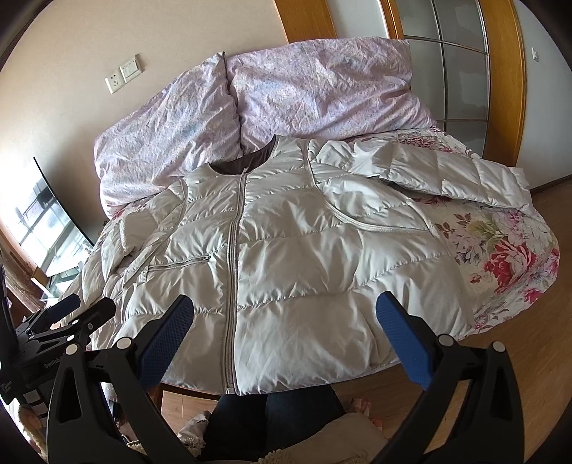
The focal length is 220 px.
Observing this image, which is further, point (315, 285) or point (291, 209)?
point (291, 209)

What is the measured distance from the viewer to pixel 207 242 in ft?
1.076

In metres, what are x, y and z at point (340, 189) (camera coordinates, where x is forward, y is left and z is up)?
(0.344, -0.089, 0.069)

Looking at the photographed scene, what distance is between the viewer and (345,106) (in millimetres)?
498

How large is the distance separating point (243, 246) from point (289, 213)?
8.6 centimetres

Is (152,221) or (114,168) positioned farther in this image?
(114,168)

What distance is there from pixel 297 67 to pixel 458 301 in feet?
2.024

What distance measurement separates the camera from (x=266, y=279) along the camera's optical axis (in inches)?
9.76

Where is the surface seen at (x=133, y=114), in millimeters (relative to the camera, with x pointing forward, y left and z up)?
(557, 534, 414)

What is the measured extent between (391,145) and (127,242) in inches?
23.32

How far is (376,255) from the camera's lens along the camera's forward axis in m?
0.230

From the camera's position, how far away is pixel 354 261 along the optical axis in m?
0.249

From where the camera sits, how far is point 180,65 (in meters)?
0.528

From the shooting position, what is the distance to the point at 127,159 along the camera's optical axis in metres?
0.600

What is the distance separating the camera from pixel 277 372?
169 millimetres

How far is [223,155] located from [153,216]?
0.819 ft

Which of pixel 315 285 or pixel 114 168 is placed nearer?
pixel 315 285
